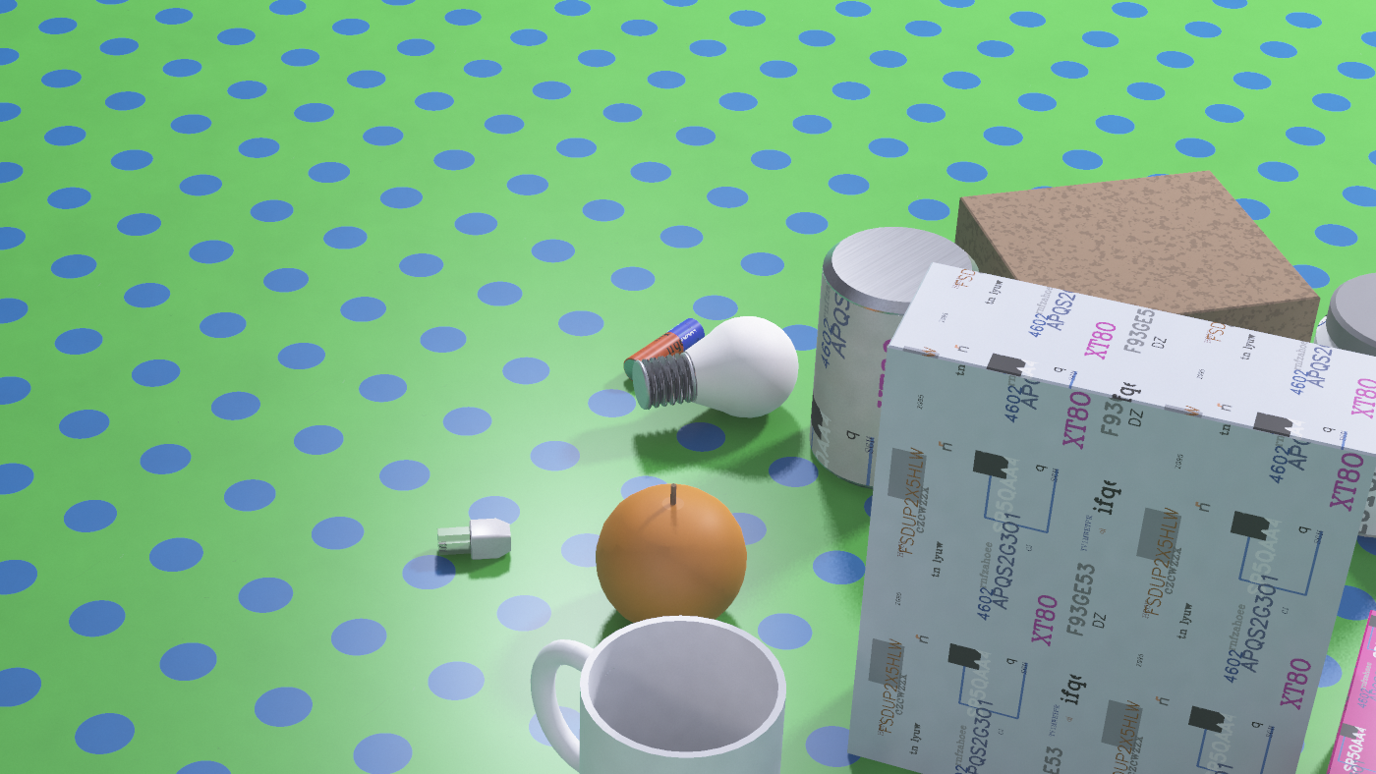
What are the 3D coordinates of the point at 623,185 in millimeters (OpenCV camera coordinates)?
(-38, -119, 1328)

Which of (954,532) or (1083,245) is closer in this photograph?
(954,532)

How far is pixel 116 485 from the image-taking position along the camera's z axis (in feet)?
3.55

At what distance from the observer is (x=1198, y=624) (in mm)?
850

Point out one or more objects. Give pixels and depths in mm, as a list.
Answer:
- bulb [723,370]: 1112 mm
- battery [668,344]: 1172 mm

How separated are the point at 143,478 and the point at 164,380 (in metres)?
0.08

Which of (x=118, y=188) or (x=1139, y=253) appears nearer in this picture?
(x=1139, y=253)

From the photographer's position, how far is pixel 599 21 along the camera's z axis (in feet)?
4.93

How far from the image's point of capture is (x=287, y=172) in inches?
52.30

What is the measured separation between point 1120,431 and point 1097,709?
0.441 ft

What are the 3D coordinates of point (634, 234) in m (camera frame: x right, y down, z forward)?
(-0.030, -0.087, 1.284)

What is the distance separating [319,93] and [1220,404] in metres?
0.76

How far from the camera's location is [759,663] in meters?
0.87

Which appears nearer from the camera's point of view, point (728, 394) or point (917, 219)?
point (728, 394)

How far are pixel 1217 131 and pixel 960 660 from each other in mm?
612

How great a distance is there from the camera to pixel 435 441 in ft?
3.67

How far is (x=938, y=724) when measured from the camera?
92.3cm

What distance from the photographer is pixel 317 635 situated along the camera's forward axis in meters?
1.00
